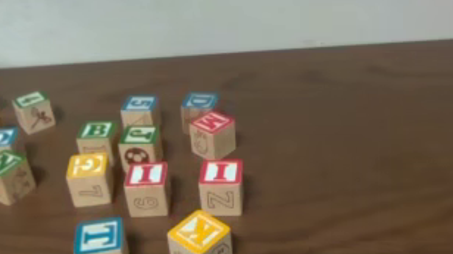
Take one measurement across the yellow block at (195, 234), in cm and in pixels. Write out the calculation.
Actual span ≈ 2.7 cm
Edges: (183, 244), (215, 219)
Span in the image = √((215 − 183)² + (244 − 219)²) = 41 px
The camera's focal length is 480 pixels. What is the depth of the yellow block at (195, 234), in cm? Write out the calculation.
Distance = focal length × actual span / span in the image = 480 × 2.7 / 41 = 31.6 cm
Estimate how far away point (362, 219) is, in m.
0.35
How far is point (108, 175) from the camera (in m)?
0.38
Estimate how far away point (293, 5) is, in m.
0.59
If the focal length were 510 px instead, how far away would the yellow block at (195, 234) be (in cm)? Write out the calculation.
Distance = focal length × actual span / span in the image = 510 × 2.7 / 41 = 33.6 cm
